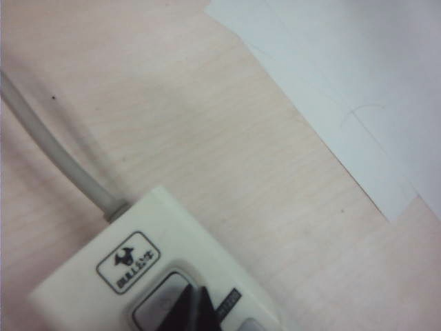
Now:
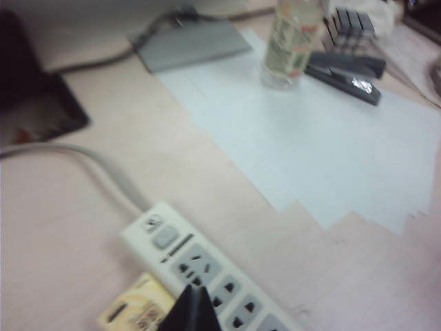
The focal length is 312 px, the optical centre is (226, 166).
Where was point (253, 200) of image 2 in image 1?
[344, 196]
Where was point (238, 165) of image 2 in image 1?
[309, 116]
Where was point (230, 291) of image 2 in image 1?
out of view
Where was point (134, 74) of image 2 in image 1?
out of view
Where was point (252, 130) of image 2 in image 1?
[328, 44]
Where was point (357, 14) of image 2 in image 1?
out of view
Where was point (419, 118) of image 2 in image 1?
out of view
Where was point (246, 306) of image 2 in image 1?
out of view
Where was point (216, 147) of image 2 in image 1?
[264, 73]
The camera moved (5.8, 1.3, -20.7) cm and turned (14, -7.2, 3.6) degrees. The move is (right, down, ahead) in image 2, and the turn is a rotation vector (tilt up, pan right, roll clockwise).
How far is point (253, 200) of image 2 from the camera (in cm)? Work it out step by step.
Same point in image 1: (344, 196)
Lens distortion: small
Corrected for the turn = (344, 196) rotated by (-14, 7.2, -3.6) degrees = (404, 271)
Shift in x = 404 − 253 = 151 px
Pixels from centre = 404 − 226 = 178 px
Depth = (focal length × move right − pixels from centre × move ahead) ÷ shift = (312 × 5.8 − 178 × (-20.7)) ÷ 151 = (1809.6 − (-3684.6)) ÷ 151 = 5494.2 ÷ 151 = 36.4 cm
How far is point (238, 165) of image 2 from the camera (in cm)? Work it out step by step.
Same point in image 1: (309, 116)
Lens distortion: small
Corrected for the turn = (309, 116) rotated by (-14, 7.2, -3.6) degrees = (351, 186)
Shift in x = 351 − 238 = 113 px
Pixels from centre = 351 − 226 = 125 px
Depth = (focal length × move right − pixels from centre × move ahead) ÷ shift = (312 × 5.8 − 125 × (-20.7)) ÷ 113 = (1809.6 − (-2587.5)) ÷ 113 = 4397.1 ÷ 113 = 38.9 cm
